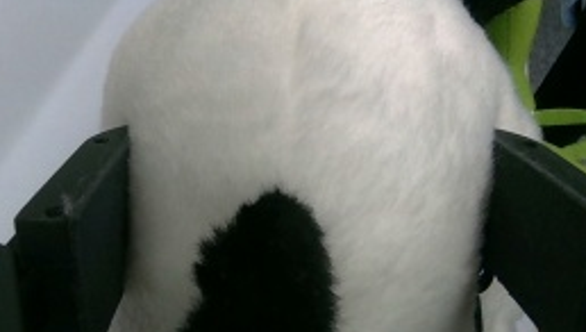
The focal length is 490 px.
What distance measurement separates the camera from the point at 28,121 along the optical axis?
0.21m

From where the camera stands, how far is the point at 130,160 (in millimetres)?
89

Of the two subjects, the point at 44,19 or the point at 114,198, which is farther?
the point at 44,19

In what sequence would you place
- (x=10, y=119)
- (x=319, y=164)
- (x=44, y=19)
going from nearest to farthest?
1. (x=319, y=164)
2. (x=10, y=119)
3. (x=44, y=19)

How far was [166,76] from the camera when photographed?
0.08 meters

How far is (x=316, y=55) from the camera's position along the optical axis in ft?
0.25

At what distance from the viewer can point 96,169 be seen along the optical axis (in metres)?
0.08

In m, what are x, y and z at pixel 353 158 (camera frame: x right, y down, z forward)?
(0.009, -0.001, 0.075)

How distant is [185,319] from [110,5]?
21.4 centimetres

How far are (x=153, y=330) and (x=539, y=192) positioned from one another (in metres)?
0.07

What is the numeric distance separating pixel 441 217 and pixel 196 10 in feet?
0.18

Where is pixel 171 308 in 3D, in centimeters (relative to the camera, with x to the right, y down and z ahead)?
(-2.0, 2.3, 8.2)

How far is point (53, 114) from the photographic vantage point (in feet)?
0.70

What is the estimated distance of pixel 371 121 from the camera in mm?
75

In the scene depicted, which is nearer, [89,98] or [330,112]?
[330,112]

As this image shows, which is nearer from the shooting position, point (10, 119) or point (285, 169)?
point (285, 169)

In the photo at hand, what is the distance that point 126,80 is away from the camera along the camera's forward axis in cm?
9.3

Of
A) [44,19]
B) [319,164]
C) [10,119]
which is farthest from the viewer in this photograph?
[44,19]

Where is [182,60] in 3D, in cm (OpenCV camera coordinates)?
(-1.9, -1.8, 8.3)

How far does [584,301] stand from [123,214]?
0.235 ft

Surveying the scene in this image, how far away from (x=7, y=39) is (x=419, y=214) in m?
0.23

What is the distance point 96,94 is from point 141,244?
0.16 m

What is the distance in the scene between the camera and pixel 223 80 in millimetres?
78
